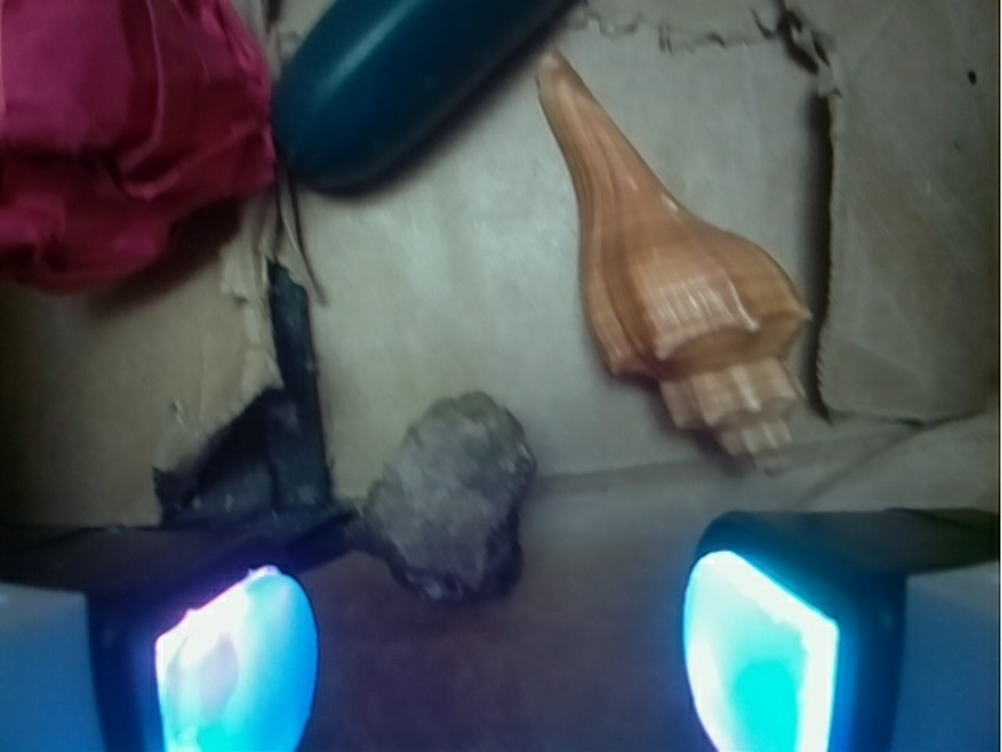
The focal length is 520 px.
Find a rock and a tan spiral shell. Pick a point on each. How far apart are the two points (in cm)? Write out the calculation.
Rock: at (440, 516), depth ≈ 8.1 cm
Tan spiral shell: at (694, 309), depth ≈ 8.0 cm
Gap across the image ≈ 5.1 cm
Depth gap = 8.1 - 8.0 = 0.1 cm
Straight-line distance = √(gap across the image² + depth gap²) = √(5.1² + 0.1²) = 5.1 cm
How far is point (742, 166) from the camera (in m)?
0.102
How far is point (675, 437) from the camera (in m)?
0.107
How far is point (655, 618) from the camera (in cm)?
10.2
